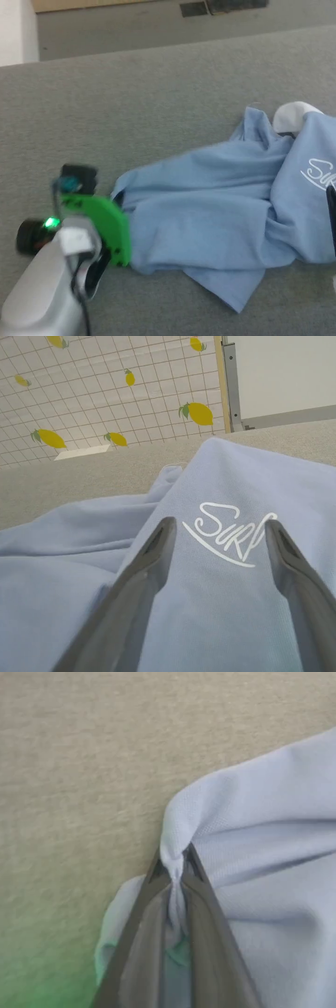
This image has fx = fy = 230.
The spot at pixel (x=110, y=617) is how far from the camera?
It's roughly 0.066 metres from the lens.
quick check: the lemon-patterned tiled wall near (x=67, y=396) or the spot at pixel (x=109, y=486) closer to cam?
The spot at pixel (x=109, y=486) is the nearer one.
Taking the spot at pixel (x=0, y=522) as the closer one, how much farther is the spot at pixel (x=121, y=388)?
It's 0.491 metres farther away.
The spot at pixel (x=314, y=350) — depth?
0.766 metres or so.
In this picture, how far from the camera is the spot at pixel (x=284, y=382)?
About 0.861 metres.
Tell me the distance from the camera to the spot at pixel (x=291, y=409).
Roughly 0.928 metres.
how far away is the spot at pixel (x=0, y=522) from the spot at pixel (x=121, y=388)
I get 0.642 metres.
